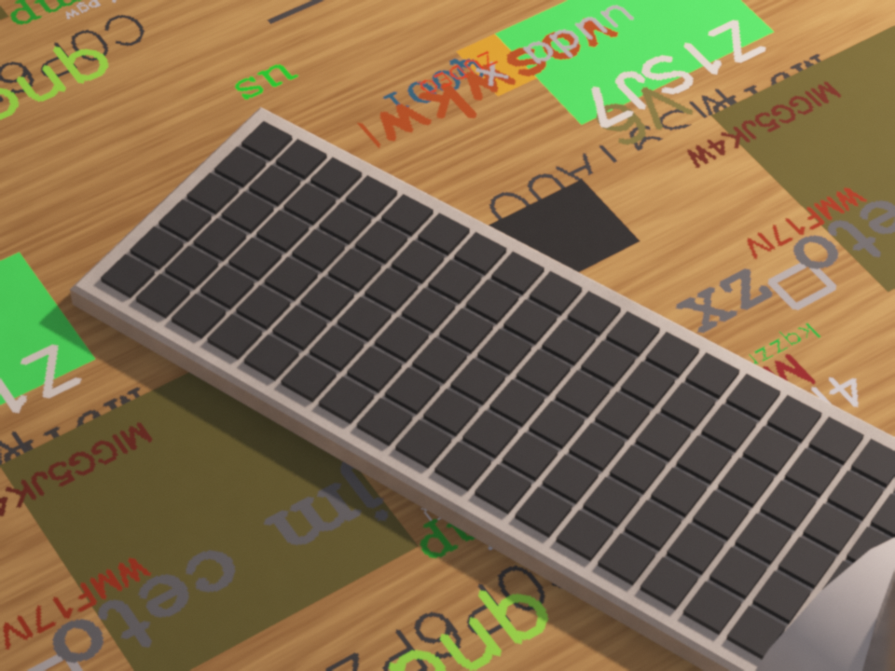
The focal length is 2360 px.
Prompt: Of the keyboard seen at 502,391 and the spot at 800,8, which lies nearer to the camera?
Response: keyboard seen at 502,391

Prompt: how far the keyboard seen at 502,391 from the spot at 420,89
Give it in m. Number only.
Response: 0.192

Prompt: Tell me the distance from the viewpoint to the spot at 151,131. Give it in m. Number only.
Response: 1.064

